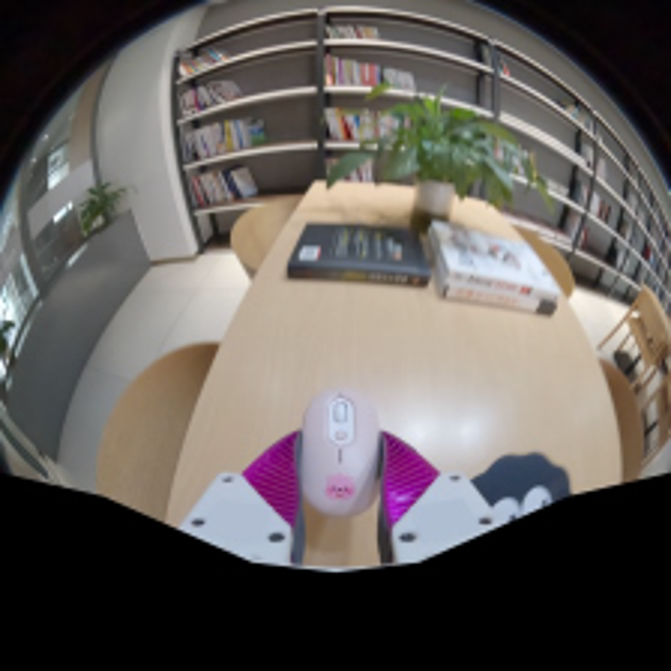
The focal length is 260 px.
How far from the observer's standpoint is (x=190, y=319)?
1.538 metres

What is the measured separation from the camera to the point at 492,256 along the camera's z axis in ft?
1.422

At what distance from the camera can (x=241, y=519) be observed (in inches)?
2.74

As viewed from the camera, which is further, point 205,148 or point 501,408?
point 205,148

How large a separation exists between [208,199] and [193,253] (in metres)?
0.492

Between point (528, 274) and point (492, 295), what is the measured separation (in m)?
0.115

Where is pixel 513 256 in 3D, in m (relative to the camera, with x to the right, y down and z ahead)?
(0.379, -0.167, 0.445)

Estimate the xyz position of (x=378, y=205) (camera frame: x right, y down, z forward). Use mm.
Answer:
(127, -384, 704)

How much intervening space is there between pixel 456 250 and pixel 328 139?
1.544 meters

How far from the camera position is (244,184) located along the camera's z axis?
1.705 meters

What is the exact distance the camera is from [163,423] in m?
0.366

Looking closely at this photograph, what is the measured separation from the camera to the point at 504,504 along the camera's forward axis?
0.195 meters

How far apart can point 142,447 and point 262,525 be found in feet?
1.340

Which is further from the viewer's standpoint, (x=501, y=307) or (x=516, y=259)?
(x=516, y=259)

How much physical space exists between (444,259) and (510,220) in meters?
1.693

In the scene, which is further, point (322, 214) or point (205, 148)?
point (205, 148)

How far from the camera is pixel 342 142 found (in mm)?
1365

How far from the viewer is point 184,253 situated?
77.35 inches

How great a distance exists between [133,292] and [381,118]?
2.412m

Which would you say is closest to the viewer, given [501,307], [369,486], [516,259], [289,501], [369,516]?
[289,501]

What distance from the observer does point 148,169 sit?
4.279 ft

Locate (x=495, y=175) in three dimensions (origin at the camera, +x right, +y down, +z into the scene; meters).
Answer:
(0.292, -0.291, 0.341)

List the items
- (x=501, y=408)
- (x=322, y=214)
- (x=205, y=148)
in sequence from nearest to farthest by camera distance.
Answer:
(x=501, y=408) → (x=322, y=214) → (x=205, y=148)
